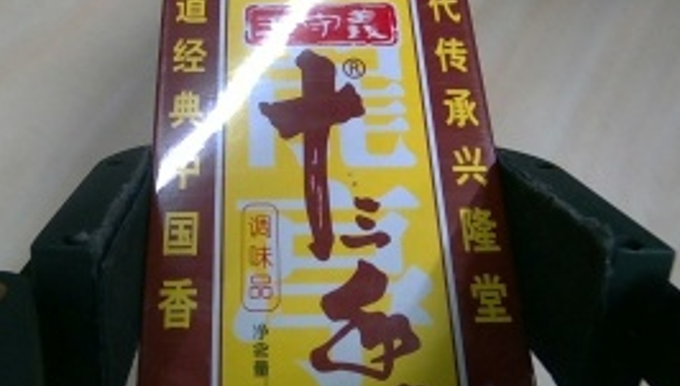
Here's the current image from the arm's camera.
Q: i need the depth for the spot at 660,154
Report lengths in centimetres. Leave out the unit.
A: 18.9
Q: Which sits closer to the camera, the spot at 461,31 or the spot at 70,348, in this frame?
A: spot at 70,348
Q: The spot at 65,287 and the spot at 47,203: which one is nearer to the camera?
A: spot at 65,287
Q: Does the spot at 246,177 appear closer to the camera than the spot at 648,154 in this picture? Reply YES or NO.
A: YES.
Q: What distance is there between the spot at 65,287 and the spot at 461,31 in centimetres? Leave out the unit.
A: 6.9
